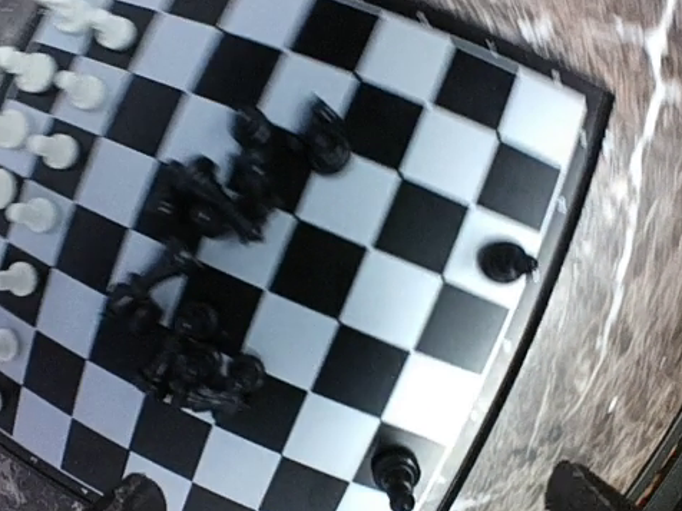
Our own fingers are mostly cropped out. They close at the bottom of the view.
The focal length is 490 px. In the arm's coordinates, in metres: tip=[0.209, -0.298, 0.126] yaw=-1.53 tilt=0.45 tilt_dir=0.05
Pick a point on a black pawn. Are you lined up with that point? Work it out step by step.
Black pawn: at (394, 465)
Going straight down, the gripper lands at: (357, 384)
Offset right in the picture ~ 0.015 m
Offset up in the picture ~ -0.034 m
Picture right, in the arm's axes = (cos(yaw), sin(yaw)) = (cos(-1.53), sin(-1.53)) = (0.041, -0.999)
Picture up, in the arm's axes = (-sin(yaw), cos(yaw)) = (0.999, 0.041)
Move = offset right * picture right + offset up * picture up = 0.015 * (0.041, -0.999) + (-0.034) * (0.999, 0.041) = (-0.033, -0.016) m
Goal = tip + move = (0.209, -0.298) + (-0.033, -0.016) = (0.176, -0.314) m
Length of the move = sqrt((-0.033)**2 + (-0.016)**2) = 0.037 m
Lined up (within 0.02 m)? 0.037 >= 0.02, so no
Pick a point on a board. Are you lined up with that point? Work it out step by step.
Board: at (388, 344)
Going straight down, the gripper lands at: (357, 384)
Offset right in the picture ~ 0.013 m
Offset up in the picture ~ 0.016 m
Picture right, in the arm's axes = (cos(yaw), sin(yaw)) = (cos(-1.53), sin(-1.53)) = (0.041, -0.999)
Picture up, in the arm's axes = (-sin(yaw), cos(yaw)) = (0.999, 0.041)
Move = offset right * picture right + offset up * picture up = 0.013 * (0.041, -0.999) + 0.016 * (0.999, 0.041) = (0.017, -0.012) m
Goal = tip + move = (0.209, -0.298) + (0.017, -0.012) = (0.226, -0.310) m
Length of the move = sqrt(0.017**2 + (-0.012)**2) = 0.021 m
Lined up (within 0.02 m)? 0.021 >= 0.02, so no
